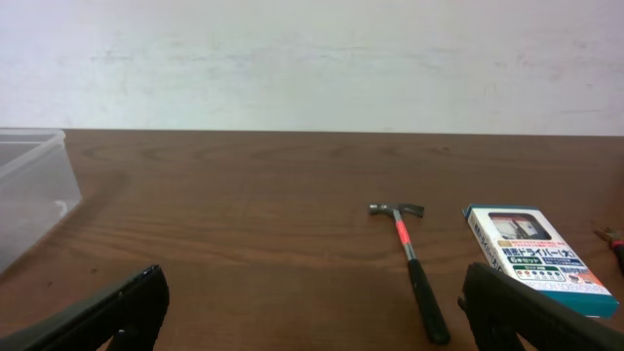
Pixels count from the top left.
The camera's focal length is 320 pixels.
tcp to the container at x=40, y=191 along the approach axis, how far
[A] 61 mm [B] 460 mm [C] 235 mm [D] 120 mm
[C] 235 mm
Could you estimate how far the hammer at x=439, y=335 is from the camera?
[A] 115 mm [B] 247 mm
[B] 247 mm
Which way is the container at x=40, y=191 from the gripper, left or right?
[A] left [B] right
[A] left
